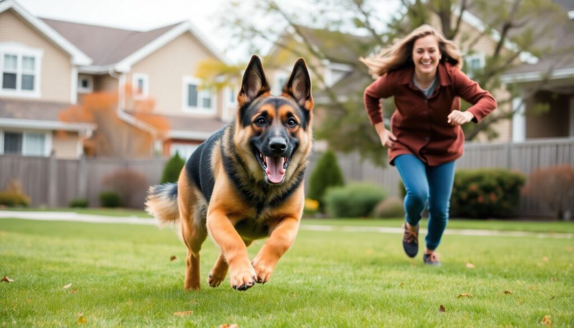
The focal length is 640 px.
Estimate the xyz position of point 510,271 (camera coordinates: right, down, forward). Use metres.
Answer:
(2.41, 1.15, 6.90)

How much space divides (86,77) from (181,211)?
28266mm

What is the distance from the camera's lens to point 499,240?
12.0m

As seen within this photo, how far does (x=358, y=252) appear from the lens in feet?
30.9

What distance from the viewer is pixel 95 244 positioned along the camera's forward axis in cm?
1051

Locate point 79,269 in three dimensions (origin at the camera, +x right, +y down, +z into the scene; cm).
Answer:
(-221, 113, 682)

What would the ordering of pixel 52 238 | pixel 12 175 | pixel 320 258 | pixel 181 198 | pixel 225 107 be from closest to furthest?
pixel 181 198
pixel 320 258
pixel 52 238
pixel 12 175
pixel 225 107

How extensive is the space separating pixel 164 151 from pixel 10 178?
7833 mm

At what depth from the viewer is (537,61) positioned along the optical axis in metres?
23.0

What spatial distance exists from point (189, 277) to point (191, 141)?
90.1ft

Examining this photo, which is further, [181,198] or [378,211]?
[378,211]

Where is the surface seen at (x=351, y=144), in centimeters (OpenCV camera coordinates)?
(212, -65, 2122)

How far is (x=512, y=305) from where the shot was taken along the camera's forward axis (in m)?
4.67

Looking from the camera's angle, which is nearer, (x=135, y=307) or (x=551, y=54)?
(x=135, y=307)

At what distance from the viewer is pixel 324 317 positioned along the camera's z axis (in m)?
4.11

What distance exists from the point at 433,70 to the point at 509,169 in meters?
13.5

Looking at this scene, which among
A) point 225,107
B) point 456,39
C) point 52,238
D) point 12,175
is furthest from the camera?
point 225,107

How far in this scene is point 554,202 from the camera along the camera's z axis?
17438 millimetres

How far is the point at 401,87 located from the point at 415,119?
378 mm

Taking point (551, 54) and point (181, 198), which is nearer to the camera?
point (181, 198)

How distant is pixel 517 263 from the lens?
7.65 m

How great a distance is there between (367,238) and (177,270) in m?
6.16

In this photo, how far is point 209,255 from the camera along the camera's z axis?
9.09 metres
